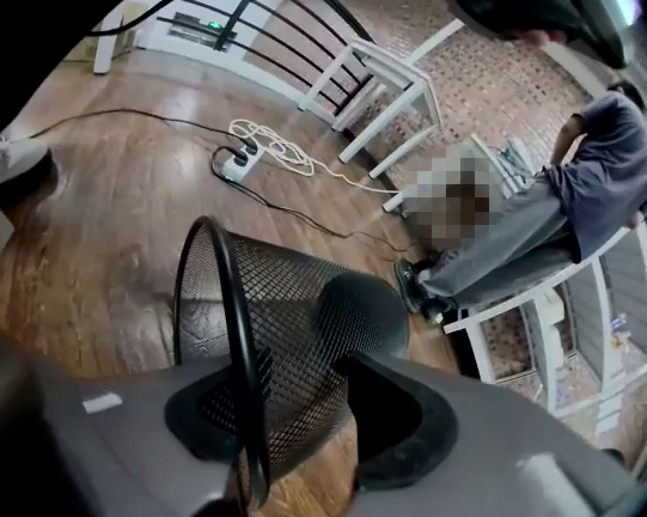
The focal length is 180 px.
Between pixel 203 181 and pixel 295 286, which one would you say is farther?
pixel 203 181

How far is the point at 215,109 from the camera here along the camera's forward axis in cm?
47.5

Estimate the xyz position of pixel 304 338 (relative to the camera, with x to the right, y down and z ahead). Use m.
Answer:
(-0.010, 0.043, 0.093)

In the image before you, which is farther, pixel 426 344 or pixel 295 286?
pixel 426 344

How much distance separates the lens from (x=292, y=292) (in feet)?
0.32

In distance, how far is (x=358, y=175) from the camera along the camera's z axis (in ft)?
3.84

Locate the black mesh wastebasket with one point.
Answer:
(290, 311)

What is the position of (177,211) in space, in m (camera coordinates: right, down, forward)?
(-0.248, -0.083, 0.250)

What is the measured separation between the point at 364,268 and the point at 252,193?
0.40 m

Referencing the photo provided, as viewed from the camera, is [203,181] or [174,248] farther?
[203,181]

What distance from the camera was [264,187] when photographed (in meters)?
0.44

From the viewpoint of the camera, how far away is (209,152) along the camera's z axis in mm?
364

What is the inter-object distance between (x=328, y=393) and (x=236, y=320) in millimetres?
72

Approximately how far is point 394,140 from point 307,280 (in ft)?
6.62

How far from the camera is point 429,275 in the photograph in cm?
71.6

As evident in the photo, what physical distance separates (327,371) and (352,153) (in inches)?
48.49

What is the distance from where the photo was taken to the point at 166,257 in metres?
0.21

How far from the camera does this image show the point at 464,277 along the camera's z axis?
0.63 metres
